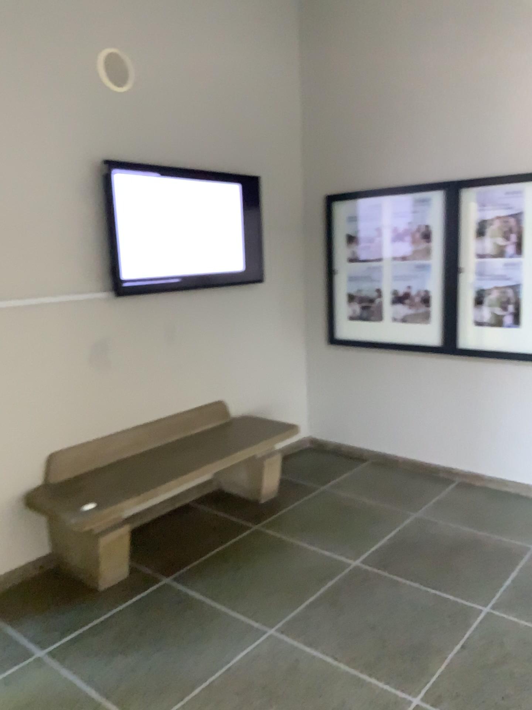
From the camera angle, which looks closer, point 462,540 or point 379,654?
point 379,654

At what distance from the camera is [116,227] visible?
3303mm

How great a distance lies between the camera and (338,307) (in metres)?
4.49

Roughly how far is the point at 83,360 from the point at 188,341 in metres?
0.80

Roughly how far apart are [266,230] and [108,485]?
220 centimetres

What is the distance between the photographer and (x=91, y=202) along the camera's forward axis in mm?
3246

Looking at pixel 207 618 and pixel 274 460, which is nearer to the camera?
pixel 207 618

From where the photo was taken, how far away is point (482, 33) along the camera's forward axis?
3613 millimetres

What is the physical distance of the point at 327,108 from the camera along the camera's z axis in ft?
14.3

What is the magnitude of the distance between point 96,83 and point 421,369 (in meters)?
2.73

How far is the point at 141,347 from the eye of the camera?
3594mm

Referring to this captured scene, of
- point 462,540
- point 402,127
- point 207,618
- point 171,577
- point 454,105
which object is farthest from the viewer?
point 402,127

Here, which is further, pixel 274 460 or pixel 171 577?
pixel 274 460

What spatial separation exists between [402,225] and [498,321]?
93cm

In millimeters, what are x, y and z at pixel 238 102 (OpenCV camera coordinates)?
(-179, -1653, 4039)

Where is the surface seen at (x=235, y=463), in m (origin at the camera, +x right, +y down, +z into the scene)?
(-0.18, 0.73, 3.74)

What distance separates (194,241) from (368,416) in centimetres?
189

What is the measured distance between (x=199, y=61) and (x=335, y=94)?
108 cm

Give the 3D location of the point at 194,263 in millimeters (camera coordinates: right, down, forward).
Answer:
(-447, -528, 3766)

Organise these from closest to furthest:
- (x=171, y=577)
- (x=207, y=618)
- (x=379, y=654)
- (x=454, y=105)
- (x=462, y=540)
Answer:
1. (x=379, y=654)
2. (x=207, y=618)
3. (x=171, y=577)
4. (x=462, y=540)
5. (x=454, y=105)

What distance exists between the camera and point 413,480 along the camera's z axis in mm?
4102

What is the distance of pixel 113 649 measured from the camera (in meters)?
2.49

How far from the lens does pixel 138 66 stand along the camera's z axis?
3387mm
